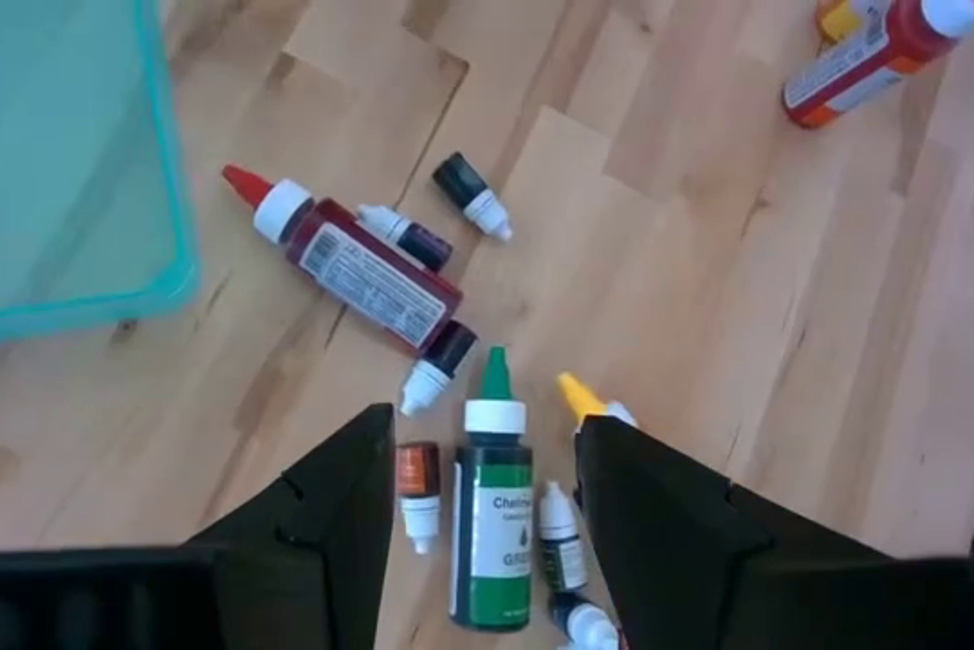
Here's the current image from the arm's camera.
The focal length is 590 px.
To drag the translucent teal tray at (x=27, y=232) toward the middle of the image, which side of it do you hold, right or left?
Right.
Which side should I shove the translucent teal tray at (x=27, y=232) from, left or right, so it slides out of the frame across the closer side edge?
Right.
